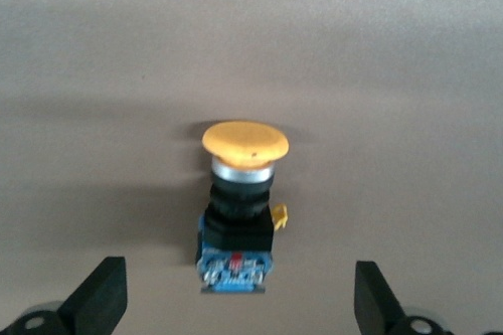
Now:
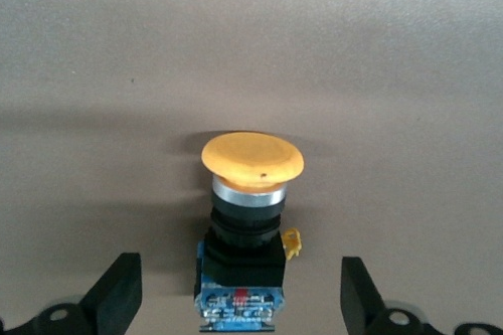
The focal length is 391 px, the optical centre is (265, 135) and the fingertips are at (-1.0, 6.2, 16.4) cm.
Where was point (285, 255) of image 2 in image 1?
[273, 225]
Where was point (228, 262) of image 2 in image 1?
[225, 230]
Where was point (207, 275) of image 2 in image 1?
[207, 242]
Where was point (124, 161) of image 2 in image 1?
[135, 147]
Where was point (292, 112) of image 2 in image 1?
[279, 104]
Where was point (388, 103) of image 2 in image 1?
[363, 96]
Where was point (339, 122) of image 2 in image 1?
[320, 112]
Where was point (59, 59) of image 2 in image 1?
[81, 59]
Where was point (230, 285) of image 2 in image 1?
[227, 250]
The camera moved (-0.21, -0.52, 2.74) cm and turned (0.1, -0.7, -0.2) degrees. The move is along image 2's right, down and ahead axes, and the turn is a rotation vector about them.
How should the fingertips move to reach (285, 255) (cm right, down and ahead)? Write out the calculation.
In image 1: (273, 225)
Lens distortion: small
Corrected for the turn = (273, 225) rotated by (-0.1, 0.7, 0.2) degrees = (277, 226)
Shift in y = 226 - 255 = -29 px
Pixels from centre = 226 - 135 = 91 px
Depth = (focal length * move down - pixels from centre * move ahead) / shift = (391 * (-0.52) - 91 * 2.74) / (-29) = (-203.32 - 249.34) / (-29) = -452.66 / (-29) = 15.6 cm
Right of the camera = (x - centre x) * depth / focal length = (285 - 265) * 15.6 / 391 = 0.8 cm
Down from the camera = (y - centre y) * depth / focal length = (255 - 135) * 15.6 / 391 = 4.8 cm
From the fingertips = (right, down, depth) - fingertips = (0.8, 4.8, 15.6) - (-1.0, 6.2, 16.4) = (1.8, -1.4, -0.8) cm
Between the fingers? maybe
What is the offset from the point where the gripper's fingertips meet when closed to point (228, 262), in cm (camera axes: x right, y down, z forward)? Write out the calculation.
In image 1: (225, 230)
Lens distortion: small
Corrected for the turn = (225, 230) rotated by (-0.1, 0.7, 0.2) degrees = (229, 230)
Shift in y = 230 - 262 = -32 px
Pixels from centre = 230 - 135 = 95 px
Depth = (focal length * move down - pixels from centre * move ahead) / shift = (391 * (-0.52) - 95 * 2.74) / (-32) = (-203.32 - 260.3) / (-32) = -463.62 / (-32) = 14.5 cm
Right of the camera = (x - centre x) * depth / focal length = (228 - 265) * 14.5 / 391 = -1.4 cm
Down from the camera = (y - centre y) * depth / focal length = (262 - 135) * 14.5 / 391 = 4.7 cm
From the fingertips = (right, down, depth) - fingertips = (-1.4, 4.7, 14.5) - (-1.0, 6.2, 16.4) = (-0.4, -1.5, -1.9) cm
Between the fingers? maybe
